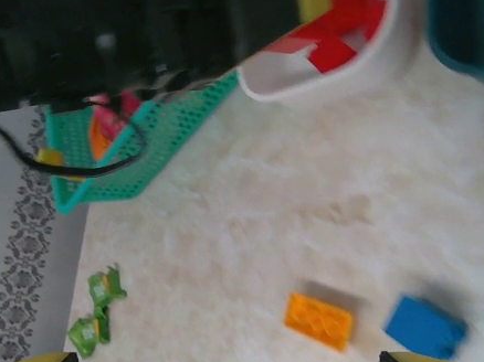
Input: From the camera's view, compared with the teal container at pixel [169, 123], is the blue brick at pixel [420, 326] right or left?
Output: right
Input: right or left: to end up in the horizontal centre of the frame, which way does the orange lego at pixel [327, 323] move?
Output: left
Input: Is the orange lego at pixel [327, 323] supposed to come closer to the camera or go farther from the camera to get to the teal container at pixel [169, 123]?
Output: farther
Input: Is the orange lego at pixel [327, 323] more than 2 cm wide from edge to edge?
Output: yes
